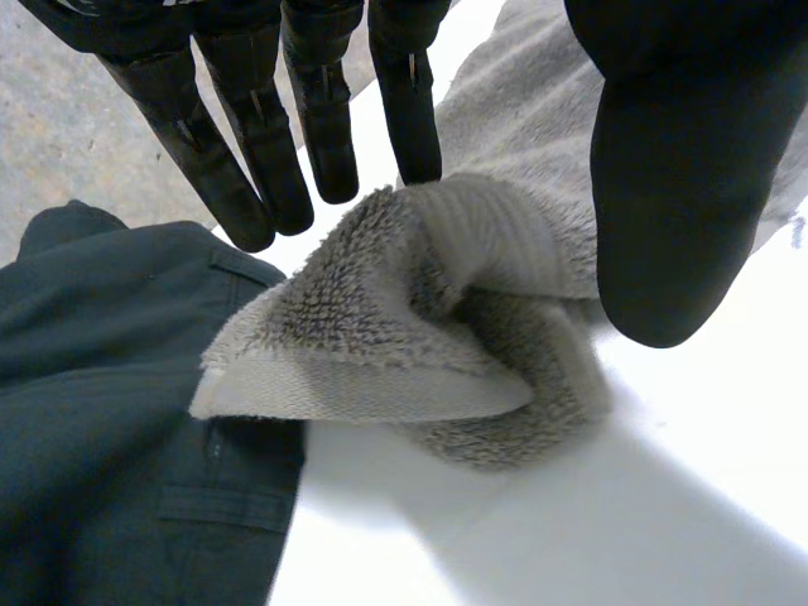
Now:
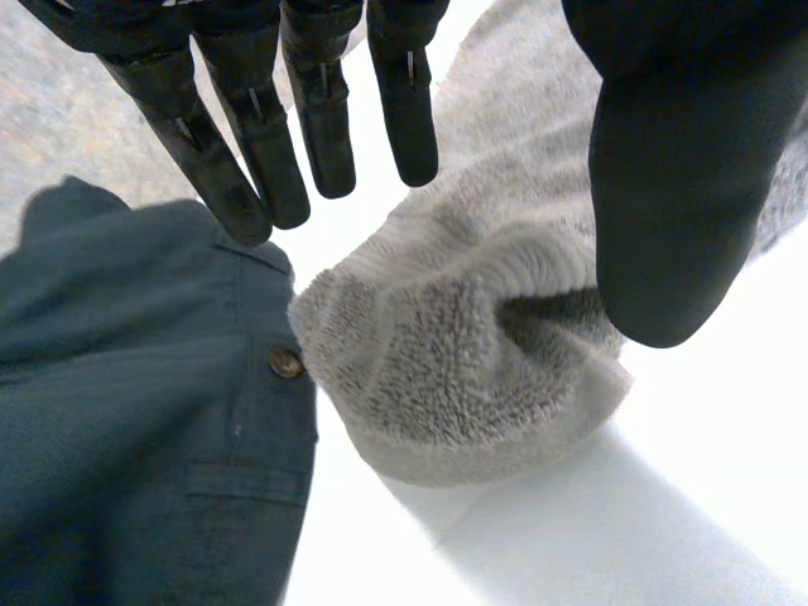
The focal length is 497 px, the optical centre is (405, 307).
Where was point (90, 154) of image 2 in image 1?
[108, 190]
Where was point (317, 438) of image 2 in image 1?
[304, 460]
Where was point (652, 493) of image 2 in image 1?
[664, 511]
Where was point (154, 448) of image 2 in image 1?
[124, 467]
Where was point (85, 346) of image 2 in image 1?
[67, 363]
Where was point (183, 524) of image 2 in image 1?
[152, 551]
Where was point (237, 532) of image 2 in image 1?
[210, 561]
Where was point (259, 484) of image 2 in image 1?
[237, 508]
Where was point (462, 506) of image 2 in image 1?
[451, 532]
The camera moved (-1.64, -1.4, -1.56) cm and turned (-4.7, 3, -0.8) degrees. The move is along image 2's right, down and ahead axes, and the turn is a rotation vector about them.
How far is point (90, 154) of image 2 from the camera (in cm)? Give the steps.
In image 1: (108, 190)
Lens distortion: small
With the camera's turn undone = (108, 190) rotated by (4.7, -3, 0.8) degrees = (66, 137)
Parallax in x = 66 - 90 = -24 px
Pixels from centre = 66 - 405 = -339 px
Depth = (focal length * move right - pixels from centre * move ahead) / parallax = (497 * (-1.64) - (-339) * (-1.56)) / (-24) = (-815.08 - 528.84) / (-24) = -1343.92 / (-24) = 56.0 cm
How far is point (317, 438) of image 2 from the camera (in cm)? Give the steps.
In image 1: (304, 460)
Lens distortion: small
With the camera's turn undone = (304, 460) rotated by (4.7, -3, 0.8) degrees = (277, 416)
Parallax in x = 277 - 317 = -40 px
Pixels from centre = 277 - 405 = -128 px
Depth = (focal length * move right - pixels from centre * move ahead) / parallax = (497 * (-1.64) - (-128) * (-1.56)) / (-40) = (-815.08 - 199.68) / (-40) = -1014.76 / (-40) = 25.4 cm
